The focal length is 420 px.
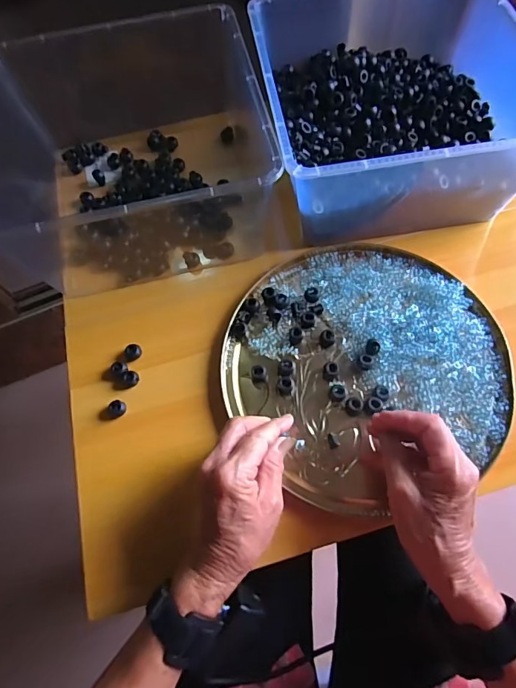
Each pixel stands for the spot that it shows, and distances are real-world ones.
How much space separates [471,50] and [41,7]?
195.2cm

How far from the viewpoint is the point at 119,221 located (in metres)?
0.530

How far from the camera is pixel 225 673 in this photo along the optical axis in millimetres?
383

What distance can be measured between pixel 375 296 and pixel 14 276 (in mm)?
960

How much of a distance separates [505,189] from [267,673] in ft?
1.809

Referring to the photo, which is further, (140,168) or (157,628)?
(140,168)

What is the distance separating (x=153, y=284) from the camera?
0.506 meters

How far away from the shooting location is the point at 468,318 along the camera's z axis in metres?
0.447

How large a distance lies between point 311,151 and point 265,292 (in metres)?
0.178

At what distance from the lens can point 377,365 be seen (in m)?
0.437

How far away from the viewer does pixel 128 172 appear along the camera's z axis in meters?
0.574

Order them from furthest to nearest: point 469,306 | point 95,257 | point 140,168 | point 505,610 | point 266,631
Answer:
point 140,168
point 95,257
point 469,306
point 266,631
point 505,610

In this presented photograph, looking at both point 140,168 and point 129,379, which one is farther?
point 140,168

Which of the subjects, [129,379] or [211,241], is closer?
[129,379]

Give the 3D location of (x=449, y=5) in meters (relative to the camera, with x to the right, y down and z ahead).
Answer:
(0.252, -0.445, 0.530)

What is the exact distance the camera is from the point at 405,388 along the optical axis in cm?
43.2

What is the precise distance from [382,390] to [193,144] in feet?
1.415

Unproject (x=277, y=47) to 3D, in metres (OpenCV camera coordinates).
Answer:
(0.026, -0.388, 0.537)

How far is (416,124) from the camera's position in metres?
0.516

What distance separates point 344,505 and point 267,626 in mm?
142

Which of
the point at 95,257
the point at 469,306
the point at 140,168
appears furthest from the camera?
the point at 140,168

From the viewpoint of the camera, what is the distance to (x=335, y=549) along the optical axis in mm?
482

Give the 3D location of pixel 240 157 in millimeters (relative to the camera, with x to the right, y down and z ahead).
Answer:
(-24, -260, 576)
